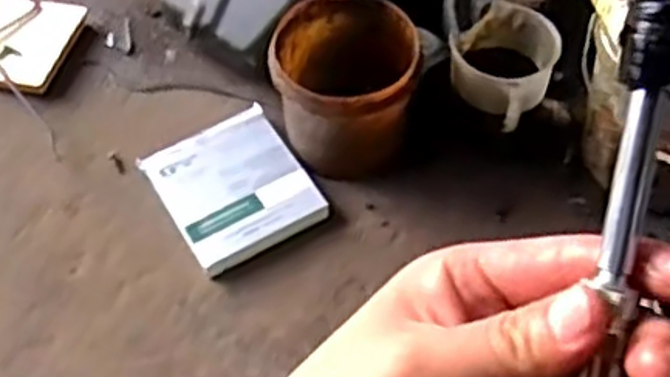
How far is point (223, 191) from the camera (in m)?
1.726
